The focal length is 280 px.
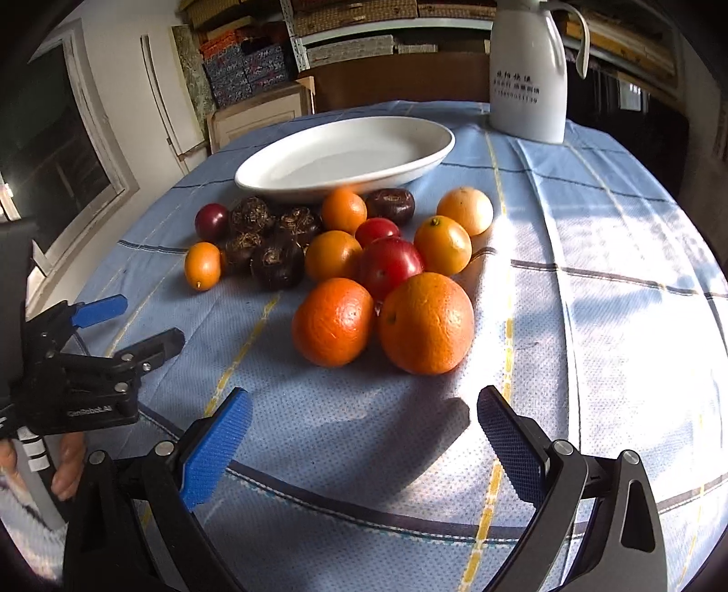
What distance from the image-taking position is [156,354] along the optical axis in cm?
12.9

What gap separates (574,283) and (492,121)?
390 mm

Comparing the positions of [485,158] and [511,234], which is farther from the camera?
[485,158]

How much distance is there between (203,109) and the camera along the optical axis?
1.077 meters

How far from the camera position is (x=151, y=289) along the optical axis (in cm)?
23.3

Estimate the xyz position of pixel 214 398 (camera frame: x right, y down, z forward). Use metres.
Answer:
(-0.090, 0.053, 0.143)

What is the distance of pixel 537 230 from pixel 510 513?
0.201 metres

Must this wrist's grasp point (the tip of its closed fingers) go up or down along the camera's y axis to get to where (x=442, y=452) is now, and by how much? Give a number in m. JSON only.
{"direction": "down", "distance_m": 0.026}

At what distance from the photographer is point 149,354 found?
0.125 metres

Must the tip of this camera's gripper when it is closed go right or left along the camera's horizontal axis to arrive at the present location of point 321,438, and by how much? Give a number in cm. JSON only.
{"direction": "left", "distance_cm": 2.2}

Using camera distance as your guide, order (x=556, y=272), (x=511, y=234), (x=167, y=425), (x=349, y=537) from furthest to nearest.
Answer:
(x=511, y=234) → (x=556, y=272) → (x=167, y=425) → (x=349, y=537)

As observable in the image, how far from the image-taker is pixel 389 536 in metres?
0.087

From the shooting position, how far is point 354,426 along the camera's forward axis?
12.4cm

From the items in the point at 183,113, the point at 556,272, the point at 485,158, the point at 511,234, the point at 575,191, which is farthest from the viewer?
the point at 183,113

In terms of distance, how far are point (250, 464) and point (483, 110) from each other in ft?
2.206

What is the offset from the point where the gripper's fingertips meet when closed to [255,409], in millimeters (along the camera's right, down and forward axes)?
(-60, 17, 6)

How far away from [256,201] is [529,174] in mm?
287

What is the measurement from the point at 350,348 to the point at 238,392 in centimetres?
5.3

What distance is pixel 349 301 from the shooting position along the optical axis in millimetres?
126

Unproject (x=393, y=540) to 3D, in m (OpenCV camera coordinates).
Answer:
(0.011, 0.094, 0.086)

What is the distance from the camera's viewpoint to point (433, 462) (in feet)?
0.350

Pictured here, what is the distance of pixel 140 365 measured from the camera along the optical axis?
4.50 inches

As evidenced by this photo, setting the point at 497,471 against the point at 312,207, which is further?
the point at 312,207

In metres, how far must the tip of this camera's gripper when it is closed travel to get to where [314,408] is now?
0.030

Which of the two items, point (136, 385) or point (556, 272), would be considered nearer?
point (136, 385)

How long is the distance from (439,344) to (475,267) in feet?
0.278

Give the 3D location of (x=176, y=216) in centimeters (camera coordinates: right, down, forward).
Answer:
(-29.1, -14.3, 34.1)
